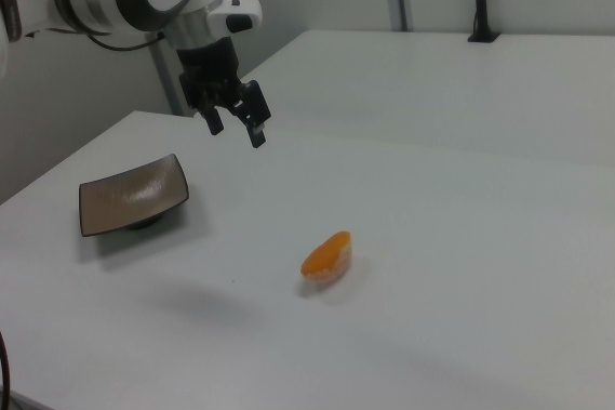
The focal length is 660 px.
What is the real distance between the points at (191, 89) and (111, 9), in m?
0.250
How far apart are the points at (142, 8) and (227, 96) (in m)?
0.208
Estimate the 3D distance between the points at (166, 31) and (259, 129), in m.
0.184
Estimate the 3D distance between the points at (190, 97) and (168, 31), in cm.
14.7
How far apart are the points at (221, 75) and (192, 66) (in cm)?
3.8
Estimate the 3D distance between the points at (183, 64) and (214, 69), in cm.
4.6
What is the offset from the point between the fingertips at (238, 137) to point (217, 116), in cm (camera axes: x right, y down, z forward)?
-3.4, -3.4, 1.6
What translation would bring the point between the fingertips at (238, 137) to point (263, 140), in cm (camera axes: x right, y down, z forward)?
4.2, 0.5, -3.9
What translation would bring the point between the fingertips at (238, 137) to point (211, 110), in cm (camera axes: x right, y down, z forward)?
-4.1, -4.1, 0.5
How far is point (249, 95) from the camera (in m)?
0.883
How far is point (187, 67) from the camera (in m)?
0.878
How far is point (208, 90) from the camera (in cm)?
92.5
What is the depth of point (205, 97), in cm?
93.1
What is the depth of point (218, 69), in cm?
87.7
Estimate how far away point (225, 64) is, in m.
0.880
